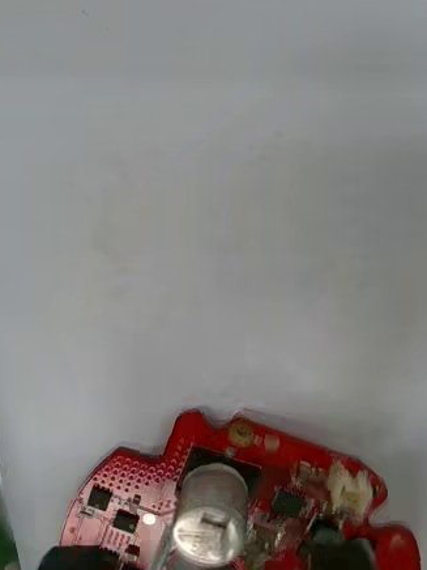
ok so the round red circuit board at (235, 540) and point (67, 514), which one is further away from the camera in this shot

Point (67, 514), I'd say.

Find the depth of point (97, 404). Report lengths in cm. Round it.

Roughly 11 cm from the viewpoint.

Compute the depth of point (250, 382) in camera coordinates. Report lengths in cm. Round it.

12 cm.

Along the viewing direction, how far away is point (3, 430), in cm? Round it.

Estimated at 11 cm.

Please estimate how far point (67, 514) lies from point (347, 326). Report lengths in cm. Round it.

I get 8 cm.

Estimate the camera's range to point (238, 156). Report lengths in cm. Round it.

Roughly 10 cm.

